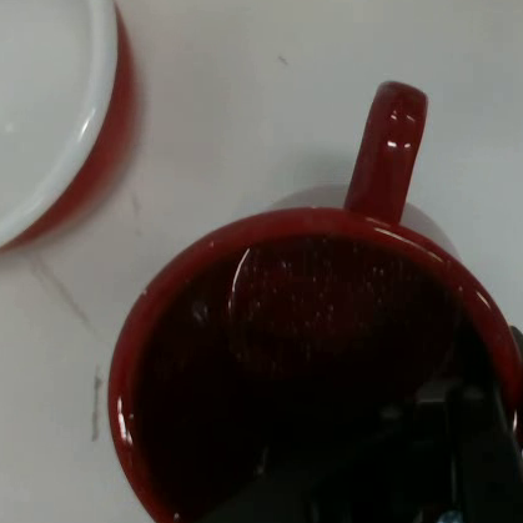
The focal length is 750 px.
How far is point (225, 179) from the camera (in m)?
0.304
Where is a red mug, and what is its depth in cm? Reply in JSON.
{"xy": [305, 318], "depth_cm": 22.5}
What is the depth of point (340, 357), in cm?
23.0
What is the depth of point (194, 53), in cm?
31.1
